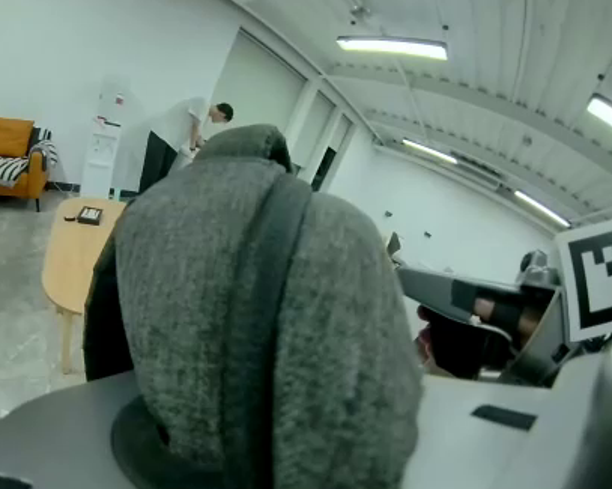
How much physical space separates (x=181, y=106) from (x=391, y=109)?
3.584m

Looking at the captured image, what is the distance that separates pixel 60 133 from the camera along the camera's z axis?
47.66 inches

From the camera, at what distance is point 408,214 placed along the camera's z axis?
5409mm

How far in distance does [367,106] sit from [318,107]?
1099 millimetres

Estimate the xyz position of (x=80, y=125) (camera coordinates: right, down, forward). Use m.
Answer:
(-2.058, -1.159, 1.327)

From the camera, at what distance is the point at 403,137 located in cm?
475.0

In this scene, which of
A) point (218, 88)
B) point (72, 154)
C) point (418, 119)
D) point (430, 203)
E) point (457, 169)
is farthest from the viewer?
point (430, 203)

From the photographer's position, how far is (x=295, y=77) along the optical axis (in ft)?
10.060

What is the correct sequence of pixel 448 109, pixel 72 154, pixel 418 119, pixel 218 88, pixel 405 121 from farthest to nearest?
pixel 405 121 → pixel 418 119 → pixel 448 109 → pixel 218 88 → pixel 72 154

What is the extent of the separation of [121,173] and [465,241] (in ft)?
20.595

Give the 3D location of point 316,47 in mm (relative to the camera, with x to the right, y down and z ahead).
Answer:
(273, -2760, 2641)

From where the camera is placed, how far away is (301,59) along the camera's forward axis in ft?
9.282

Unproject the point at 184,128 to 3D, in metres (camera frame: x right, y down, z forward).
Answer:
(-1.249, -1.255, 2.020)

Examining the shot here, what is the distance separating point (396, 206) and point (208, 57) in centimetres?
497.0

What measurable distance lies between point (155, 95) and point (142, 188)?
3.393 ft

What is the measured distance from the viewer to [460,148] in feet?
11.759

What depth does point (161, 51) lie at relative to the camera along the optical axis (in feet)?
5.062

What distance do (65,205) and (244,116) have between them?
8.510ft

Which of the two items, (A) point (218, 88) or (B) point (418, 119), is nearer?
(A) point (218, 88)

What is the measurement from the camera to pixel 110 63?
1.252 metres

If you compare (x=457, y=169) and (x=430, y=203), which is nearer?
(x=457, y=169)

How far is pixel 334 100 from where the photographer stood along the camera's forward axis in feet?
12.402

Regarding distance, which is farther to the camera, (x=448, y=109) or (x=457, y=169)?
(x=457, y=169)
